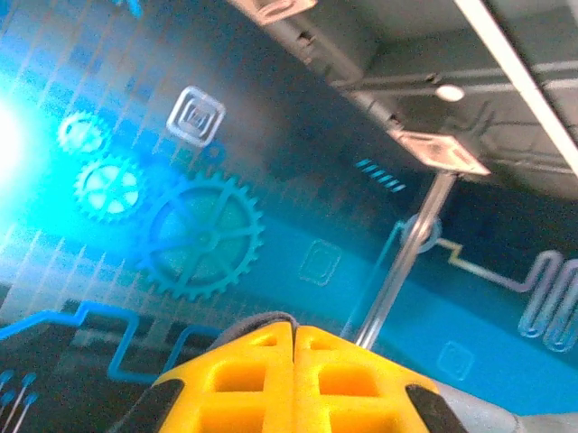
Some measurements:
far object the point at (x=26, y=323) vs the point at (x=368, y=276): the point at (x=368, y=276)
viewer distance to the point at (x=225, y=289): 814 millimeters
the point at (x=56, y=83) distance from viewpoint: 560 millimeters
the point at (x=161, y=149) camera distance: 667 millimeters
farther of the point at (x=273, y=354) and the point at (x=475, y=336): the point at (x=475, y=336)
